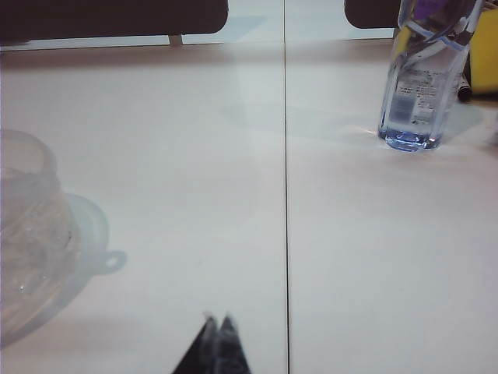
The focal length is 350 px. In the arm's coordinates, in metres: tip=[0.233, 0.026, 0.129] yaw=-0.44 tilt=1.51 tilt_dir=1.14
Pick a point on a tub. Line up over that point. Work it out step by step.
Tub: at (27, 234)
Spot straight below the gripper: below the image
Gap right in the image ≈ -0.137 m
Gap up in the image ≈ 0.103 m
Image right, in the arm's axes = (cos(yaw), sin(yaw)) = (cos(-0.44), sin(-0.44)) = (0.905, -0.426)
Image up, in the arm's axes = (-sin(yaw), cos(yaw)) = (0.426, 0.905)
Move = gap right · image right + gap up · image up = -0.137 · (0.905, -0.426) + 0.103 · (0.426, 0.905) = (-0.080, 0.152) m
Goal = tip + move = (0.233, 0.026) + (-0.080, 0.152) = (0.153, 0.178) m
Distance to move = √((-0.080)² + 0.152²) = 0.172 m
Lined up before the move (within 0.02 m)? 0.172 ≥ 0.02, so no
